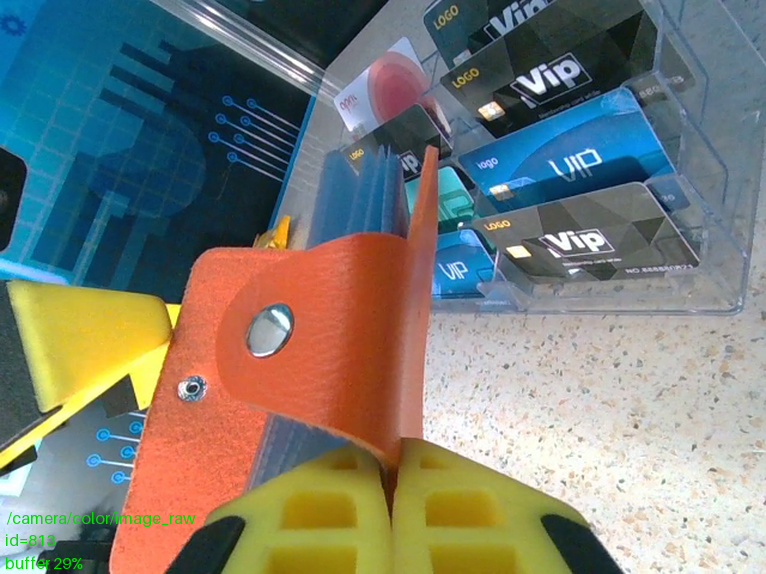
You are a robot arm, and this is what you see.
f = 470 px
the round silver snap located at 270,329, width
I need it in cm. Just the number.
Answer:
1.0
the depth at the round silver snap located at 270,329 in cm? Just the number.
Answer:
8.2
